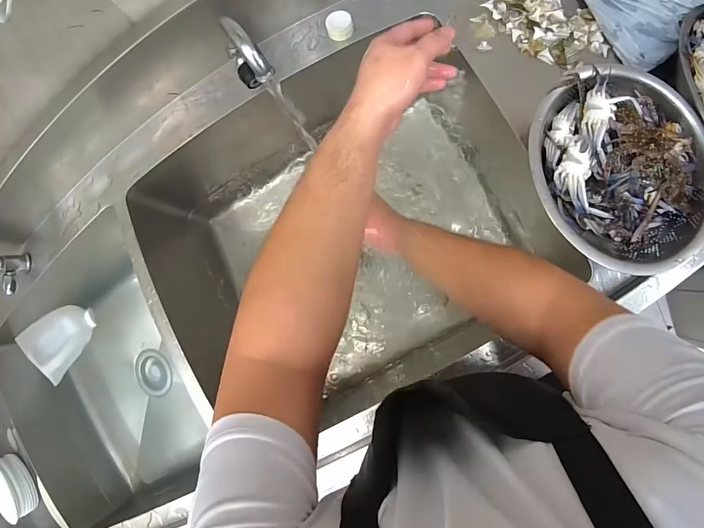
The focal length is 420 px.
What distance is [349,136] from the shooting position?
345 millimetres

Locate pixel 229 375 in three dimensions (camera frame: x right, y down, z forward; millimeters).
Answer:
(-95, 82, 300)

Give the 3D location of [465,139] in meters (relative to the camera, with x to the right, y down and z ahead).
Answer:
(0.222, -0.256, 0.800)

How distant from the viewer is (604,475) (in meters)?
0.162

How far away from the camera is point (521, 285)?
0.357 m

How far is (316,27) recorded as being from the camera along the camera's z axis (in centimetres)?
60.3

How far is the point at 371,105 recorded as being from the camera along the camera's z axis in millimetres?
348

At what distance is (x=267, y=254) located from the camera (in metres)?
0.331

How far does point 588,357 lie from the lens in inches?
10.03

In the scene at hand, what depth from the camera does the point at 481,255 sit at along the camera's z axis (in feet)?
1.322

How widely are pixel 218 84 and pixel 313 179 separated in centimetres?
42.1

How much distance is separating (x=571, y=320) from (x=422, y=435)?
0.157m

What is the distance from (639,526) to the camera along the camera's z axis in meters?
0.126

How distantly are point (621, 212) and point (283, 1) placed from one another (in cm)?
57.8

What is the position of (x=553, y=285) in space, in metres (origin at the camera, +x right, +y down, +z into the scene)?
(0.174, 0.018, 0.332)

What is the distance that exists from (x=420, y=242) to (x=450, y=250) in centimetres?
4.6
